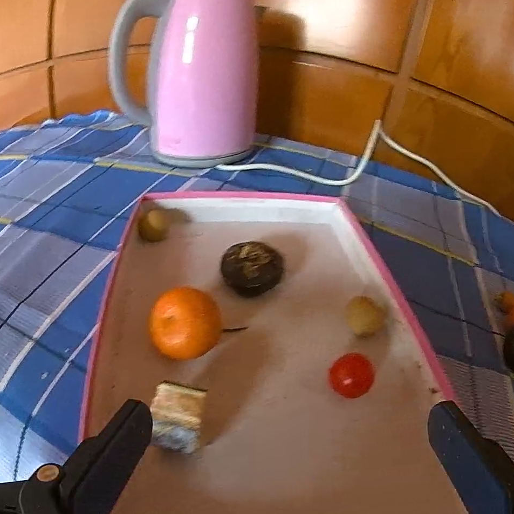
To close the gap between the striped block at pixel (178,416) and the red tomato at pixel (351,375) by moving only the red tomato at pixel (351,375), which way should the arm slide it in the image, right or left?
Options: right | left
left
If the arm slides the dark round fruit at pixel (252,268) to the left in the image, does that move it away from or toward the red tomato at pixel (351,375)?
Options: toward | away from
away from
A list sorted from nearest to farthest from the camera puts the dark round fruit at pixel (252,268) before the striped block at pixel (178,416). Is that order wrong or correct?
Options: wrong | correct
wrong
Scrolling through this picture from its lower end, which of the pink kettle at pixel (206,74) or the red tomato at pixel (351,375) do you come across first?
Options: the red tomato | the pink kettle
the red tomato
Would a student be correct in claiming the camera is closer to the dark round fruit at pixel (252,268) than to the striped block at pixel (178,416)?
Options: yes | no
no
